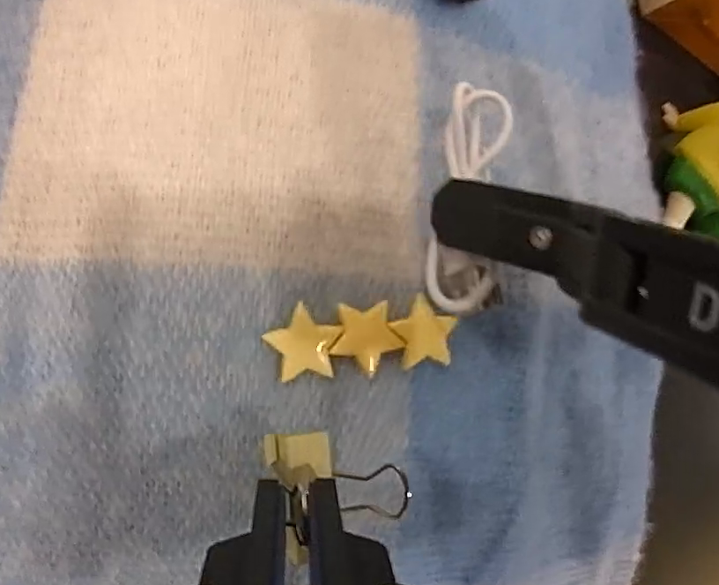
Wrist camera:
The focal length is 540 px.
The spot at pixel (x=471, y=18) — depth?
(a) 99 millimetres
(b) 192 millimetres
b
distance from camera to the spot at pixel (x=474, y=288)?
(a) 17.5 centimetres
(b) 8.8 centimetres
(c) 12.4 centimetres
a
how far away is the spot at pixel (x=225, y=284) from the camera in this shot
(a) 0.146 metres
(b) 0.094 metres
a
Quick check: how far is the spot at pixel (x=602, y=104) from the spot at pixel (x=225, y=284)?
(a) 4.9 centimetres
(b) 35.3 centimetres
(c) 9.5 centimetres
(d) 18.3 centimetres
d
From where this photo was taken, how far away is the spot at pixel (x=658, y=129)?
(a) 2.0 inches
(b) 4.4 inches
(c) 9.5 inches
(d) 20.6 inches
c
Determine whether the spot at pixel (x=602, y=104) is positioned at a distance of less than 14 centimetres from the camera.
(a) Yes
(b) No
b
